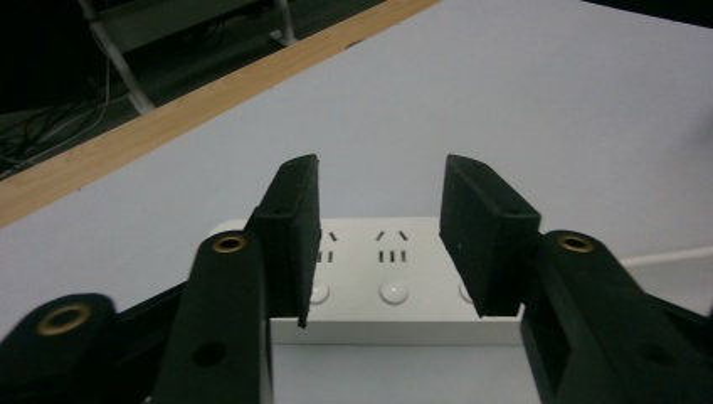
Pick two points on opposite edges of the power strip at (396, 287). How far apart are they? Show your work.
Physical size ≈ 7.1 cm
Endpoints: (396, 219), (396, 342)
Size in the image = 342 - 219 = 123 px
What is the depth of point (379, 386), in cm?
19.3
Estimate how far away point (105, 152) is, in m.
0.363
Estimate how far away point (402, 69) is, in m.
0.402
